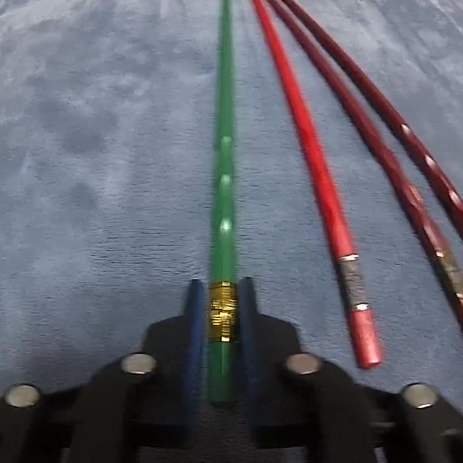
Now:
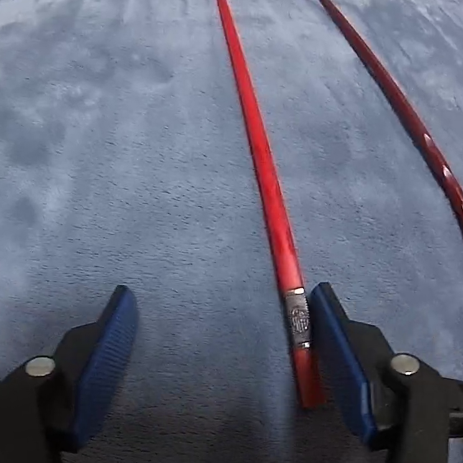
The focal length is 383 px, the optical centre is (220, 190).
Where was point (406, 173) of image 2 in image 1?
[435, 152]
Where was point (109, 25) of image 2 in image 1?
[147, 20]
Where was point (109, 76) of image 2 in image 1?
[153, 68]
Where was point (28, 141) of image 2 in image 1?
[81, 130]
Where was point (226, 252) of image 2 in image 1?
[283, 226]
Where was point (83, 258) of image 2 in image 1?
[147, 238]
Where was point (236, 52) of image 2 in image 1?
[272, 44]
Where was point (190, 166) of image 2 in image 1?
[241, 149]
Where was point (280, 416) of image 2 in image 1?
hidden
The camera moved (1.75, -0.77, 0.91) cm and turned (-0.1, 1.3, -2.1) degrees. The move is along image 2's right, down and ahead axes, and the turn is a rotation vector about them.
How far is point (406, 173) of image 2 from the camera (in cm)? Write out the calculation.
Same point in image 1: (435, 152)
Lens distortion: too large to triangulate
Depth ~ 15.5 cm
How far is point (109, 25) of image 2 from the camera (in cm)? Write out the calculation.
Same point in image 1: (147, 20)
Lens distortion: too large to triangulate
Depth ~ 18.6 cm
